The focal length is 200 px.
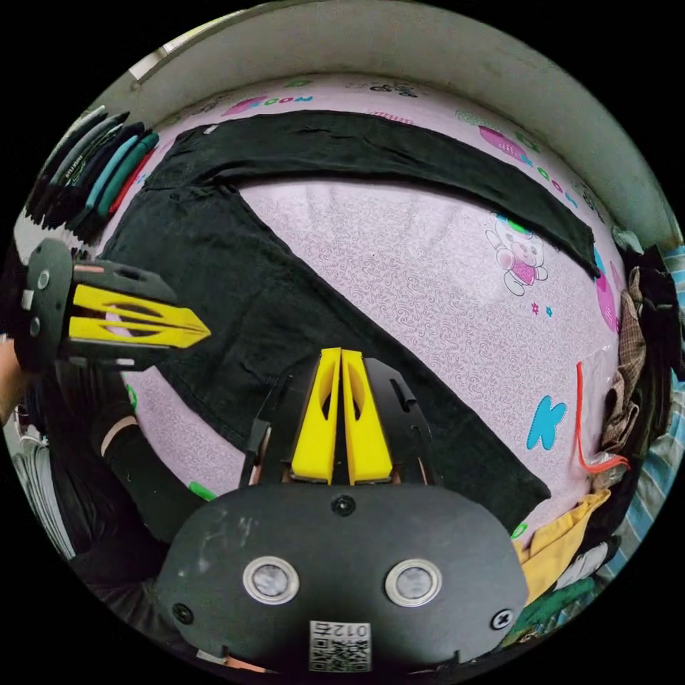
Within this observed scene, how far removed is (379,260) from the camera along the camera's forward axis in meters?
0.24

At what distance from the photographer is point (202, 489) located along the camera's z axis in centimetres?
23.2

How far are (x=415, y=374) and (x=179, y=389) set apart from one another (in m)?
0.33

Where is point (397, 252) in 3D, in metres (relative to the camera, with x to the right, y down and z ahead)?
(0.071, -0.128, 0.241)

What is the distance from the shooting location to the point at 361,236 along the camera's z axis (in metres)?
0.24

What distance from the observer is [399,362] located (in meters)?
0.23

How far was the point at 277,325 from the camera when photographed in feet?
0.76

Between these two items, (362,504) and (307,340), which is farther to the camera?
(307,340)

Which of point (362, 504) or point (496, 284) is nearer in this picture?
point (362, 504)

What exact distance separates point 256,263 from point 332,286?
0.11m

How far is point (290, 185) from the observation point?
0.25m

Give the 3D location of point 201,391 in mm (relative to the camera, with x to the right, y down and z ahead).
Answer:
(-198, 58, 235)

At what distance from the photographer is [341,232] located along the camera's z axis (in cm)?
24.6

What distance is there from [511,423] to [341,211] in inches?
15.54

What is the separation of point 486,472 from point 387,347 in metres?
0.24

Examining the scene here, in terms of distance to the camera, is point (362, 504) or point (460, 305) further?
point (460, 305)

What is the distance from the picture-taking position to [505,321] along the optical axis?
228 millimetres

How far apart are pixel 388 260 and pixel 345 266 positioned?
0.06 metres

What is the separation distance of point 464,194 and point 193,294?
0.46 meters

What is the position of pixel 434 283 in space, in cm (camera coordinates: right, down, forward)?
(11.8, -8.6, 23.6)

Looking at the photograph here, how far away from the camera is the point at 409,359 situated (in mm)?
223
